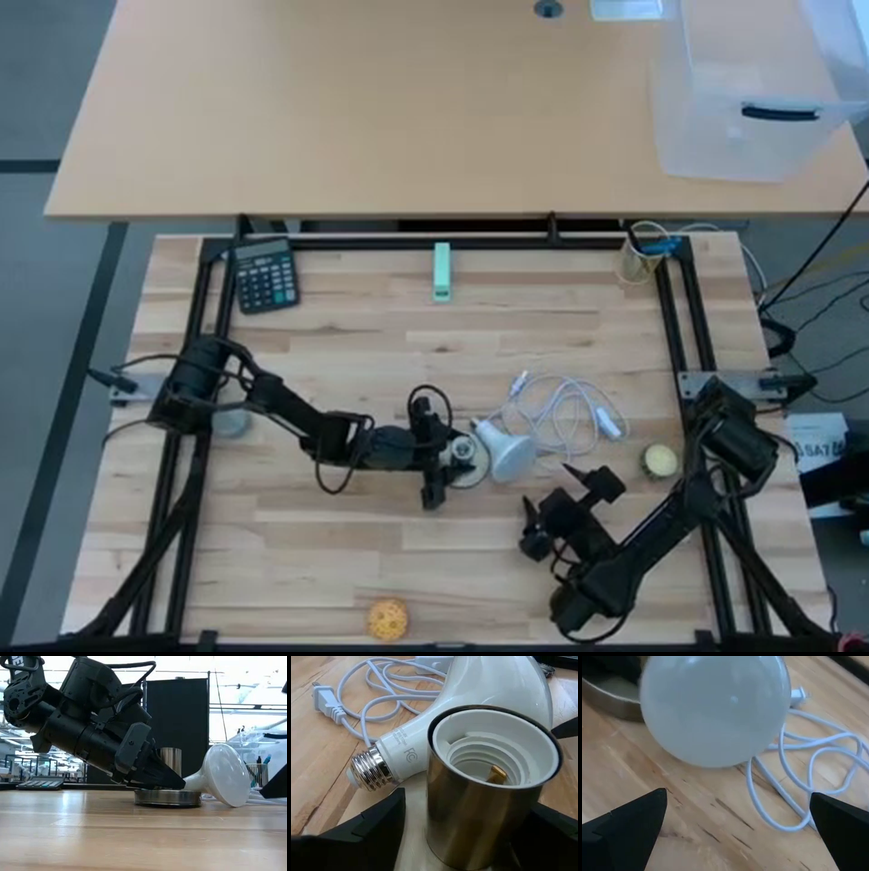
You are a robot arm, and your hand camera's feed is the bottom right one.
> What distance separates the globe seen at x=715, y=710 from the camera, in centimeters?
Looks like 11 centimeters.
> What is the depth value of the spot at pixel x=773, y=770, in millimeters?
190 millimeters from the camera.
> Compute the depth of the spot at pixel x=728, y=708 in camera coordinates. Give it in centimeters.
11 centimeters from the camera.
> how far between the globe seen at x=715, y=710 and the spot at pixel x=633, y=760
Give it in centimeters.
It comes to 8 centimeters.
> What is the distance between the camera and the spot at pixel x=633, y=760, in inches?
I'd say 6 inches.
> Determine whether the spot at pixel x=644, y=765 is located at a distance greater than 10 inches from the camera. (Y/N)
N
